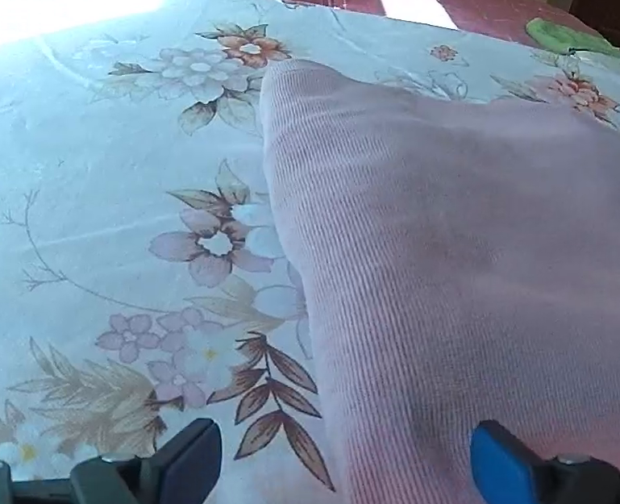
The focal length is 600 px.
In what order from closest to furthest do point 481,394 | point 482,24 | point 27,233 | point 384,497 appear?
point 384,497 < point 481,394 < point 27,233 < point 482,24

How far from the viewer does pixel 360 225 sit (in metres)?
0.213

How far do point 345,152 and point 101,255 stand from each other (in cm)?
11.1

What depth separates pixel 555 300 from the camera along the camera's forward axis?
0.213 metres

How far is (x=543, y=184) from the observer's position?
283mm

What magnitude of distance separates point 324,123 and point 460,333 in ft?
0.424

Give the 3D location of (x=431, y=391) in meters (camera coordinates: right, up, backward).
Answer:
(0.035, -0.040, -0.169)

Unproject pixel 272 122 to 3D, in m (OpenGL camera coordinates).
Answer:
(-0.019, 0.064, -0.295)

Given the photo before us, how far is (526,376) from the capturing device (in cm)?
18.2

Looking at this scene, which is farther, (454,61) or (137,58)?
(454,61)

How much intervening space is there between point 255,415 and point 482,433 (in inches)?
3.61

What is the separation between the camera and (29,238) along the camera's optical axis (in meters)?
0.242

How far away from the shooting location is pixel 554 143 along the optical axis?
31.5 cm

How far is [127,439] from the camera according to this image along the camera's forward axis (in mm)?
179

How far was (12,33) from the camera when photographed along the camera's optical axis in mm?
402

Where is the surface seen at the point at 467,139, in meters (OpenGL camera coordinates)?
(0.079, 0.058, -0.294)

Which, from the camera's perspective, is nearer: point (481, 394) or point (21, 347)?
point (481, 394)

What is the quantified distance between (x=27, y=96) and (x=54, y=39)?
94 mm

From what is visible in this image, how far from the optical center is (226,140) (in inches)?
12.78

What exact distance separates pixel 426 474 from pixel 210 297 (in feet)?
0.376

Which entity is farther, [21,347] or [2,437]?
[21,347]

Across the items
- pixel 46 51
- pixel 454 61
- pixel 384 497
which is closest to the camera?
pixel 384 497

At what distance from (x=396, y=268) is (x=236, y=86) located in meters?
0.223
